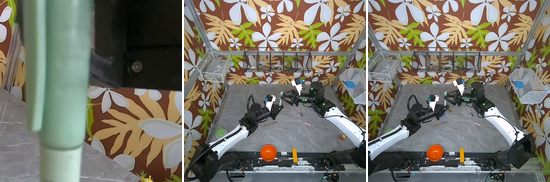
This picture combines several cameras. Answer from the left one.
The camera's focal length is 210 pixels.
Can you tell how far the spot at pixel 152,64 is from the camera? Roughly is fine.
Maybe 124 mm.
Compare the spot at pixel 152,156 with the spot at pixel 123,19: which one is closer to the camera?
That would be the spot at pixel 123,19.
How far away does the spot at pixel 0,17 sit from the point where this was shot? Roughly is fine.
Depth: 684 mm.
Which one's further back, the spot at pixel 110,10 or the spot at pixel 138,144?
The spot at pixel 138,144, it's more distant.
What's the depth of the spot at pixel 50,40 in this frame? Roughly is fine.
Close to 49 mm.
